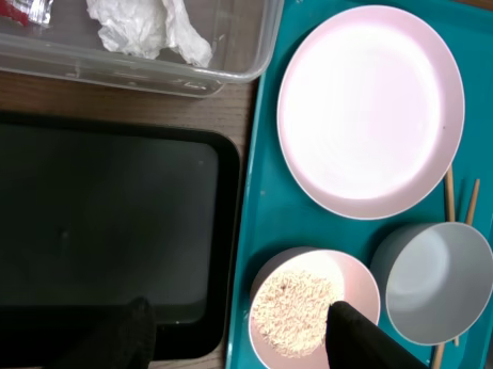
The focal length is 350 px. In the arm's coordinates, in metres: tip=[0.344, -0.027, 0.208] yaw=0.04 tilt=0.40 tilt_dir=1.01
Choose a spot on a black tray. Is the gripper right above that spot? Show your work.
Black tray: at (60, 208)
Going straight down, the gripper lands at: (184, 199)
Error right in the picture ≈ -0.100 m
Error up in the picture ≈ -0.004 m
Picture right, in the arm's axes = (cos(yaw), sin(yaw)) = (cos(0.04), sin(0.04)) = (0.999, 0.040)
Picture up, in the arm's axes = (-sin(yaw), cos(yaw)) = (-0.040, 0.999)
Move = error right × picture right + error up × picture up = -0.100 × (0.999, 0.040) + (-0.004) × (-0.040, 0.999) = (-0.100, -0.008) m
Target = tip + move = (0.344, -0.027) + (-0.100, -0.008) = (0.244, -0.035) m
Length of the move = √((-0.100)² + (-0.008)²) = 0.100 m
Lined up (within 0.02 m)? 0.100 ≥ 0.02, so no
